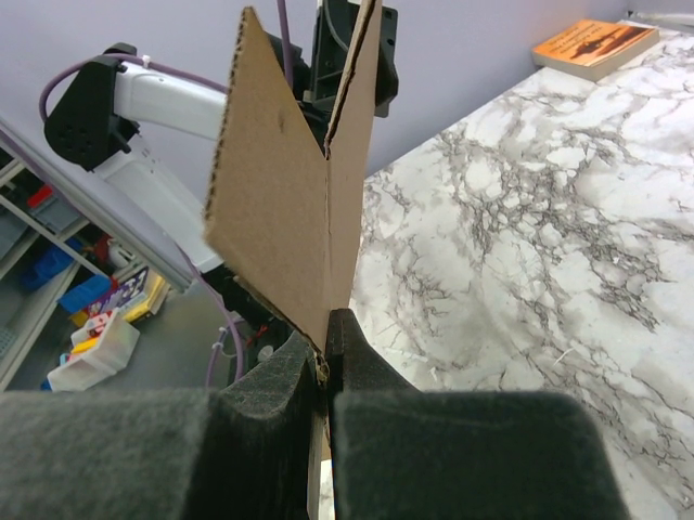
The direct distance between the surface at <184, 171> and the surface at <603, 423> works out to 80 cm.
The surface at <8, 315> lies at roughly 233 cm from the camera.
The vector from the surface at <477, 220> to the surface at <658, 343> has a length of 28 cm.
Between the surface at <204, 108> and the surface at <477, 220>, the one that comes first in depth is the surface at <204, 108>.
